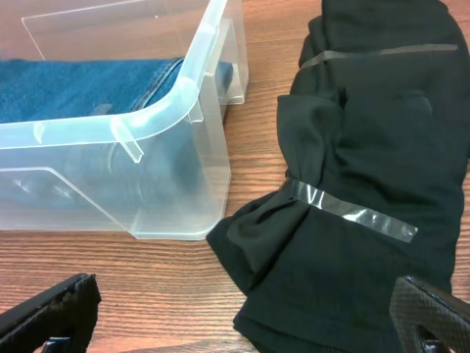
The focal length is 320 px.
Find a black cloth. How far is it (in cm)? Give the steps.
Position in the image: (386, 123)
Endpoints: (279, 142), (458, 227)
Size in pixels = sqrt((458 - 279)^2 + (227 - 142)^2) = 198 px
Real size: about 13.1 cm
Depth = focal length * real size / size in pixels = 320 * 13.1 / 198 = 21.2 cm
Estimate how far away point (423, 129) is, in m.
0.229
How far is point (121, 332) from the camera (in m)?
0.213
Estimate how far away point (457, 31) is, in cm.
29.9
